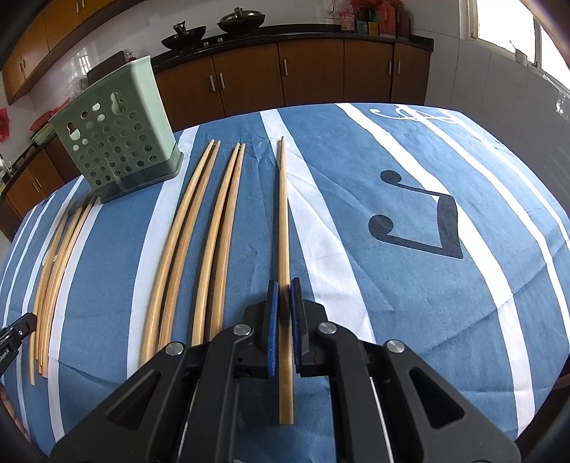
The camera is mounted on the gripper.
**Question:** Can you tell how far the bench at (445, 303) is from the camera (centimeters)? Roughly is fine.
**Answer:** 11 cm

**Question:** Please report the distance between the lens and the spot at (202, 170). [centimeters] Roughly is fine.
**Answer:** 22 cm

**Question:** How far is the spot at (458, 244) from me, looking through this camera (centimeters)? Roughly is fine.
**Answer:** 14 cm

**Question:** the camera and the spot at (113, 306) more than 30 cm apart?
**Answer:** no

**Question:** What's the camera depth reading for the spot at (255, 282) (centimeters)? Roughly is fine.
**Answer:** 14 cm

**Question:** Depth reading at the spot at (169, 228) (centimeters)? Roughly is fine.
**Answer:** 17 cm

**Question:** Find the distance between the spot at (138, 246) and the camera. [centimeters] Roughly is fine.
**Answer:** 16 cm

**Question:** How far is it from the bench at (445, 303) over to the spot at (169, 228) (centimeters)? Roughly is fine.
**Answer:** 22 cm

